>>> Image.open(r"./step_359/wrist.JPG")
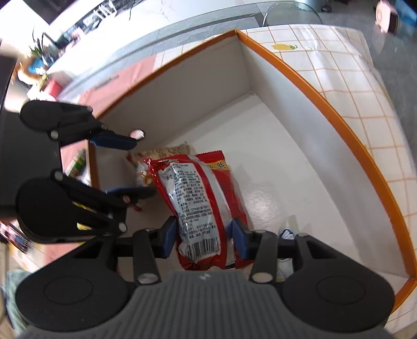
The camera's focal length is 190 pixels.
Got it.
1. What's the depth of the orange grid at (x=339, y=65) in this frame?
It's 23.7 cm away.
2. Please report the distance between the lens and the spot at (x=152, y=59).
I'd estimate 40.2 cm.
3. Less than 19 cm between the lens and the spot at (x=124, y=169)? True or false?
False.
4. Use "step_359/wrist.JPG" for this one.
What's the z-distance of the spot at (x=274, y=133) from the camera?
I'd estimate 24.3 cm.
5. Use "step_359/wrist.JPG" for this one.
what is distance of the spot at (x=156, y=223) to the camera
Somewhere near 25.0 cm.
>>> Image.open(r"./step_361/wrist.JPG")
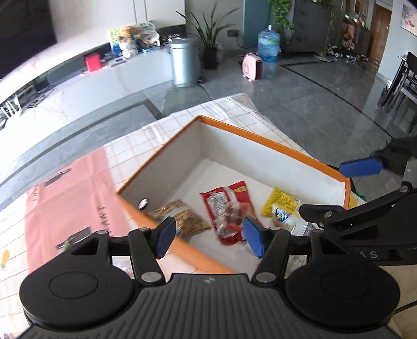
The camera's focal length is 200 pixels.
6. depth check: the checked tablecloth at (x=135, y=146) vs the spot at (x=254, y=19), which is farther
The spot at (x=254, y=19) is further.
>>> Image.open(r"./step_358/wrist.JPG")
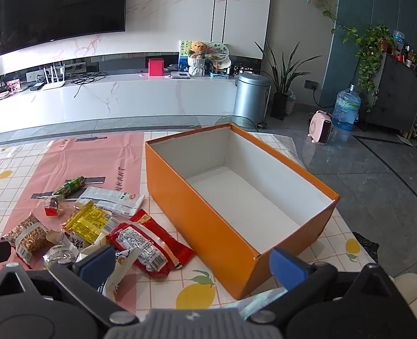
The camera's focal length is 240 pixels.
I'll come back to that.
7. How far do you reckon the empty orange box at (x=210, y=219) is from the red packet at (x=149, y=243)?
Close to 10.9 cm.
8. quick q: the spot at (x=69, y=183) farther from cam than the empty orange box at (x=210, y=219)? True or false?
True.
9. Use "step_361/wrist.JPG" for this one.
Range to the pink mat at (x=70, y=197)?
Estimated at 37.0 cm.
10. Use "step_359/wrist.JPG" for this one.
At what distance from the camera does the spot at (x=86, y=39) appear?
Its depth is about 119.5 cm.
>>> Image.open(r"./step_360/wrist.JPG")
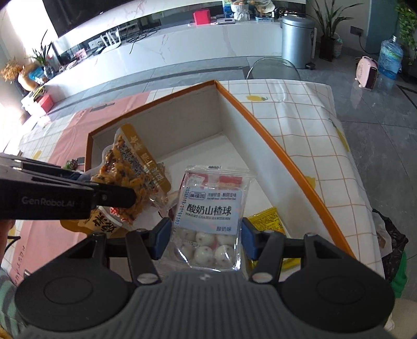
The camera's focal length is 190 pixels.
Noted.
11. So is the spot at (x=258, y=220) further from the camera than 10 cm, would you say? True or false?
True.
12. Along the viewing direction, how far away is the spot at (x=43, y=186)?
Somewhere near 7.7 cm.
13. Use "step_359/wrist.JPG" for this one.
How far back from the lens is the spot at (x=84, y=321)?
Estimated at 3.2 cm.
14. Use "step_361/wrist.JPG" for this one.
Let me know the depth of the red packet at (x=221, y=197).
I'd estimate 34.7 cm.
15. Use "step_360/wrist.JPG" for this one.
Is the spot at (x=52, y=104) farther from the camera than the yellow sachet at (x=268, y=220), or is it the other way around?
The farther one is the spot at (x=52, y=104).
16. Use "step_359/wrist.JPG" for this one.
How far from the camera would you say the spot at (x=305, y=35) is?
It's about 28.1 cm away.
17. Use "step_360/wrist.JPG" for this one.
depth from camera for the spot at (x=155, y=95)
Maybe 48.7 cm.
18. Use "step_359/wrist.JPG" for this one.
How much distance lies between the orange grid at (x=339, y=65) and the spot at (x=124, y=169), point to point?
Looks like 38.6 cm.
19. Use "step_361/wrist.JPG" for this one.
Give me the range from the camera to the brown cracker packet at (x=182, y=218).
I'd say 28.4 cm.
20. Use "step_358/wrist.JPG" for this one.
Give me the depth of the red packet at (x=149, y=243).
The depth is 34.5 cm.
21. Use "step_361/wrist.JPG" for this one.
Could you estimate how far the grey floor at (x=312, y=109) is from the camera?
I'd say 135.5 cm.
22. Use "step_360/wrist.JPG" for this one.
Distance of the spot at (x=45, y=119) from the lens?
It's about 158.2 cm away.
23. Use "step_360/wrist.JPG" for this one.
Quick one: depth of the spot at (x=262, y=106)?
39.3 cm.
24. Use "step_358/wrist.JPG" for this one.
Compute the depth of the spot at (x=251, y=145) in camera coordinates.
Approximately 51.6 cm.
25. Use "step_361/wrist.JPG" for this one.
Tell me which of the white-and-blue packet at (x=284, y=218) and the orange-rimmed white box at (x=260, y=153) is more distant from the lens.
The orange-rimmed white box sits farther back.
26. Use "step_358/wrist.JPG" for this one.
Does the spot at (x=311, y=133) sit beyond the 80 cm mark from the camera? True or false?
True.
